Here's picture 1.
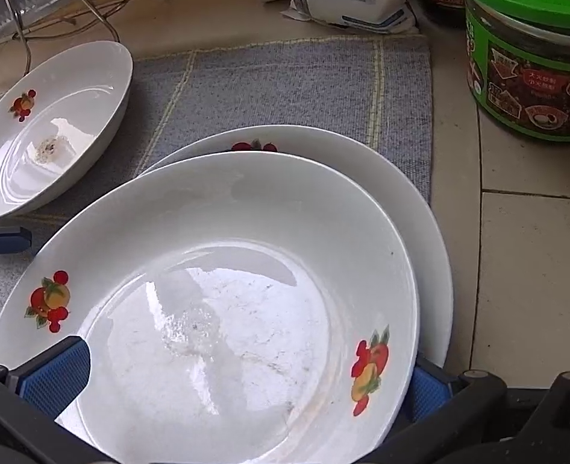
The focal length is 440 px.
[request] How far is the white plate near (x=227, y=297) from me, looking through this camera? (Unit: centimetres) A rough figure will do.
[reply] 16
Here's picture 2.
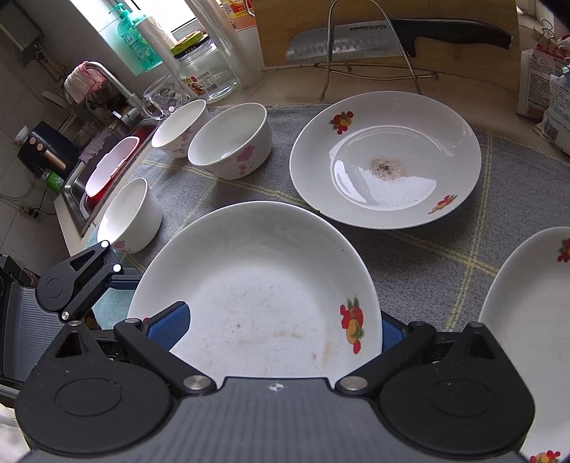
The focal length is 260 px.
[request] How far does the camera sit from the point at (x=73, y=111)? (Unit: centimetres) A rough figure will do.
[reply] 106
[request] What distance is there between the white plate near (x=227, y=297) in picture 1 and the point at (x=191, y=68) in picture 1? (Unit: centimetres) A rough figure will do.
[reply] 23
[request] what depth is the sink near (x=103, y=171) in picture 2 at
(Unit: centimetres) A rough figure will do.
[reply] 65
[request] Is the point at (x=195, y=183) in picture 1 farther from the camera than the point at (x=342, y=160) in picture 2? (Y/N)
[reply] N.
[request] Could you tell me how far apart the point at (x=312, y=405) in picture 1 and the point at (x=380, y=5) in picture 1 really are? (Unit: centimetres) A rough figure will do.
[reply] 24
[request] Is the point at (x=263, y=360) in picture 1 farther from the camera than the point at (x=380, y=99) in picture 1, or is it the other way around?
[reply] point at (x=380, y=99) in picture 1
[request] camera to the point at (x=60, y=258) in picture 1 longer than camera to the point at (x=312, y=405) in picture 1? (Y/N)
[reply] Y.
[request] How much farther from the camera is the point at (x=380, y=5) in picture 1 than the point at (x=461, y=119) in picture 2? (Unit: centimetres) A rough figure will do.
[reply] 7
